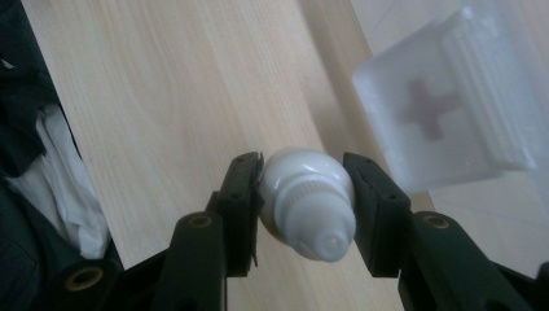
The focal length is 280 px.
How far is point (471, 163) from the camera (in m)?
0.12
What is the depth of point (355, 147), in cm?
19.6
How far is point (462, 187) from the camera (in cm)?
20.0
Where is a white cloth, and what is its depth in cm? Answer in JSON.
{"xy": [53, 184], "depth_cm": 26.6}
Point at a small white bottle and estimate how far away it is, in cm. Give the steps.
Position in the image: (306, 184)
Edge pixels: (264, 204), (352, 204)
Span in pixels = 352 − 264 = 88 px
Actual span ≈ 2.6 cm
Depth = focal length × actual span ÷ span in pixels = 280 × 2.6 ÷ 88 = 8.3 cm
